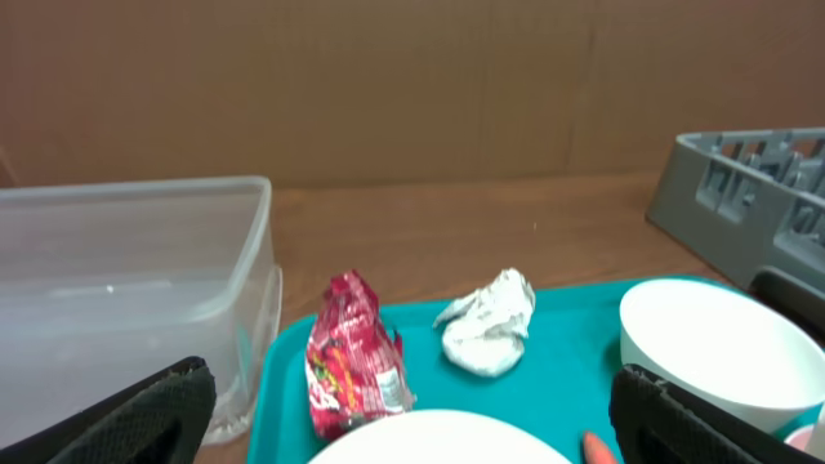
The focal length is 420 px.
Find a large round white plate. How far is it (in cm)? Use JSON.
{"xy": [433, 436], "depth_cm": 24.4}
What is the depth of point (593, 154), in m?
0.645
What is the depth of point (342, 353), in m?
0.293
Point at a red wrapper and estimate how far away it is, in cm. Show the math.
Position in the image: (356, 375)
Endpoints: (305, 362), (401, 343)
Size in pixels = √((401 - 305)² + (362 - 343)²) = 98 px
Physical size ≈ 7.0 cm
Depth = focal length × physical size / size in pixels = 420 × 7.0 / 98 = 30.0 cm
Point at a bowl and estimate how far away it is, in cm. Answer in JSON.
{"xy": [709, 339], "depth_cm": 30.9}
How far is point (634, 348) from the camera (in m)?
0.273
